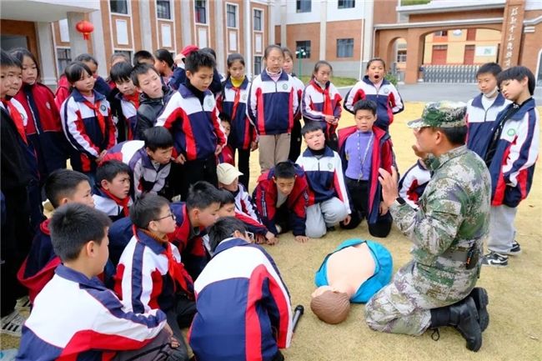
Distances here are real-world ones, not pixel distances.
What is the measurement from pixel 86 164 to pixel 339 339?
275 cm

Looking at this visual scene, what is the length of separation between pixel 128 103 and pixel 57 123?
0.76 m

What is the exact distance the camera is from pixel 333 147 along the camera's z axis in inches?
219

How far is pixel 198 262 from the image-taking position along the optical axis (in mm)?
2979

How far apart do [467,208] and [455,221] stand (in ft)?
0.37

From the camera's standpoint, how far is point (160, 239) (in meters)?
2.30

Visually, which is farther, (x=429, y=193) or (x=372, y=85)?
(x=372, y=85)

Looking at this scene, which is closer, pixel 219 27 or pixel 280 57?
pixel 280 57

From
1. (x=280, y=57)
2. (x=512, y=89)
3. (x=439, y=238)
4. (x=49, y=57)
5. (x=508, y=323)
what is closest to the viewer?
(x=439, y=238)

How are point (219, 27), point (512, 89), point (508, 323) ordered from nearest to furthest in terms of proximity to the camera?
point (508, 323) < point (512, 89) < point (219, 27)

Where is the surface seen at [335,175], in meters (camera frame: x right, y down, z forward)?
(0.64, -0.05, 4.05)

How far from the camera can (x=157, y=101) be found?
3729 mm

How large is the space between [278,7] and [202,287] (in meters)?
30.9

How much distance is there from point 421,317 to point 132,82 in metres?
3.27

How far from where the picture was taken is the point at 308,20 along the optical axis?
29.6 meters

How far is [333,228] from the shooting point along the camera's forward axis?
13.8 feet

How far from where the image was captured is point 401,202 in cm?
233

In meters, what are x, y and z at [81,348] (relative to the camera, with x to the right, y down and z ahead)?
(-0.73, 0.65, 1.59)

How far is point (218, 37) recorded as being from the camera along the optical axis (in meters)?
23.2

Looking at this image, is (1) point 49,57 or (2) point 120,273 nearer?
(2) point 120,273

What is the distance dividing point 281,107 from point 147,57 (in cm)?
170

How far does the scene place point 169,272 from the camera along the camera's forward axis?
91.9 inches

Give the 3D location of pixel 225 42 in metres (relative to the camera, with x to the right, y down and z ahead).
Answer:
(-2.64, -7.98, 23.81)
